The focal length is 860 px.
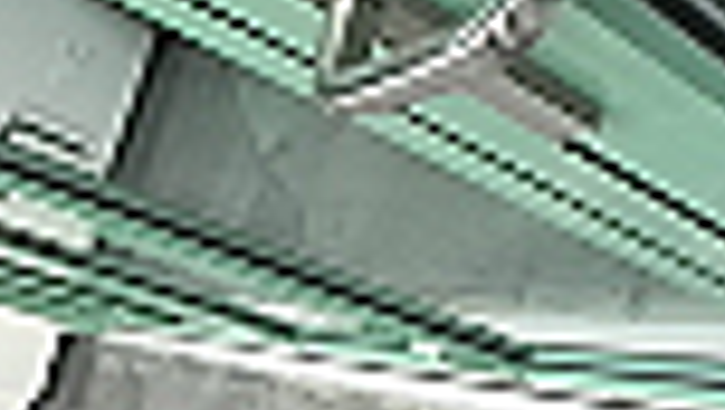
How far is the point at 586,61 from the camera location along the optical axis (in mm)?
375

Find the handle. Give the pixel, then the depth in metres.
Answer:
(472, 52), 0.271 metres

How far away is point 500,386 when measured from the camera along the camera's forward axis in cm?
186.2

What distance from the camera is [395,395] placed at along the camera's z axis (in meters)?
2.190

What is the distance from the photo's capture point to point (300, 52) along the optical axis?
0.454 meters

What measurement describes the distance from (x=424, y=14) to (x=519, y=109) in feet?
0.245

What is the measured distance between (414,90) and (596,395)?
4.578 feet

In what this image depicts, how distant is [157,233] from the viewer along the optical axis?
1265 mm

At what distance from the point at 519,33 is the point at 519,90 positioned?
13.2 cm

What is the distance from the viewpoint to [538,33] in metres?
0.264

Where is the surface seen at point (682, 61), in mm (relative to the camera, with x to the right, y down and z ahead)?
(135, -60, 362)

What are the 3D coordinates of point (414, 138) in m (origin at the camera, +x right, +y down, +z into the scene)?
(0.032, -0.039, 0.511)

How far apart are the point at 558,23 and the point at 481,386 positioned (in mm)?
1644

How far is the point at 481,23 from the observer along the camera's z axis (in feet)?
0.872

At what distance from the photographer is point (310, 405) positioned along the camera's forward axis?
8.395 feet
